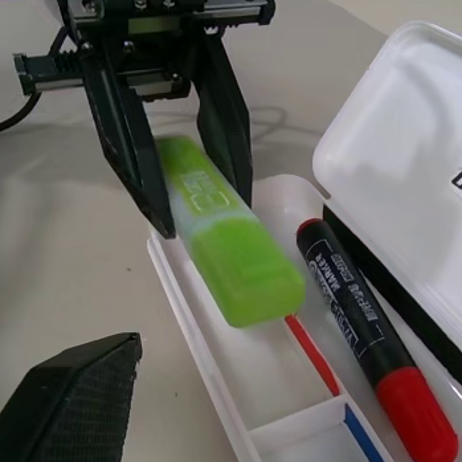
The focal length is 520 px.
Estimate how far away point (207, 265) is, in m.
0.182
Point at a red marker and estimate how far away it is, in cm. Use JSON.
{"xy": [407, 399], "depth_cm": 17.8}
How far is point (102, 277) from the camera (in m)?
0.243
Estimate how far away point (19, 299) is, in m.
0.233
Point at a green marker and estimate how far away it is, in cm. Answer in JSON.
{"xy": [256, 286], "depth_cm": 17.4}
